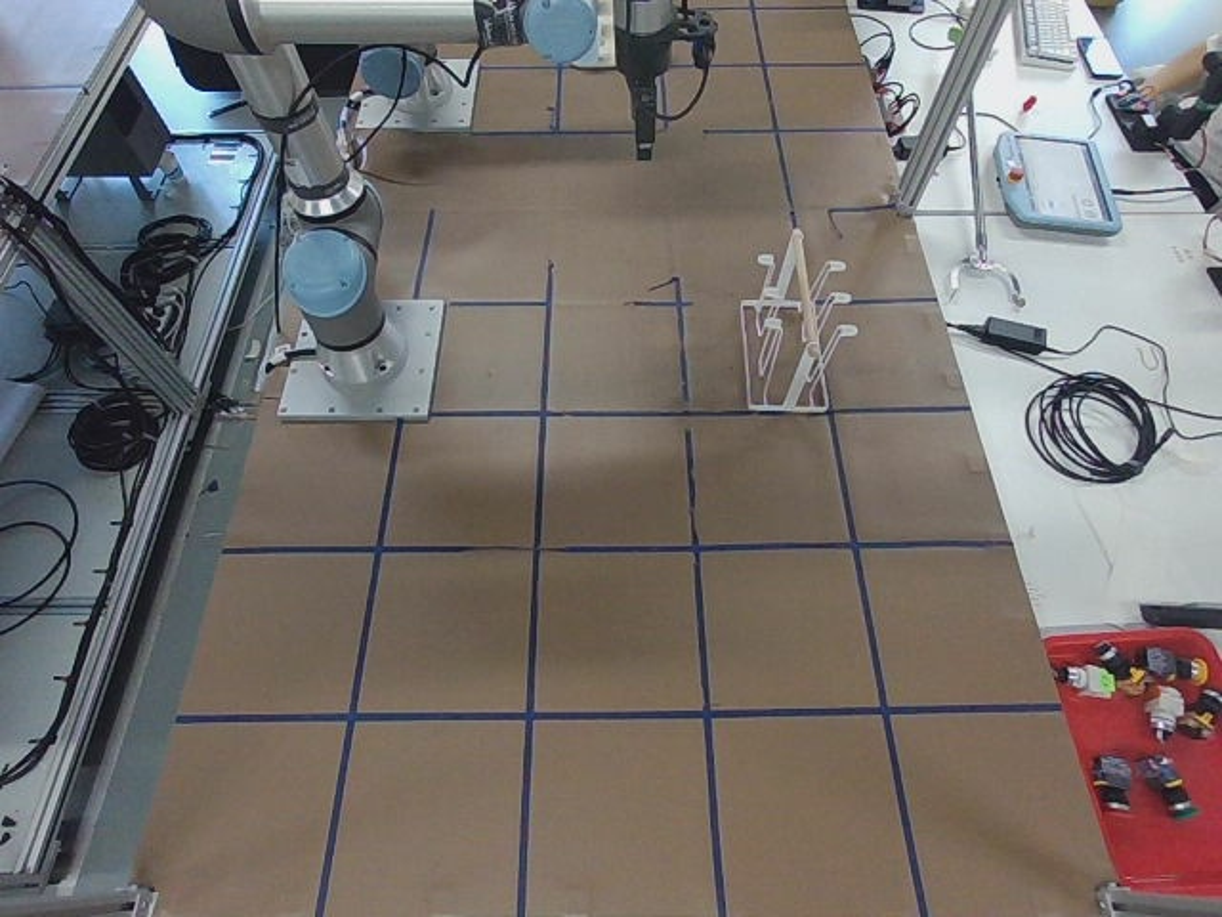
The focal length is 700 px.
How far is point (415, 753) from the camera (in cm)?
92.5
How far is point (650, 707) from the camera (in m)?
0.951
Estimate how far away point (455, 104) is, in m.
1.566
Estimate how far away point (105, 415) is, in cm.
194.3
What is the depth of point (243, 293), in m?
2.265
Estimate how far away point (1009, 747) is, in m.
0.919
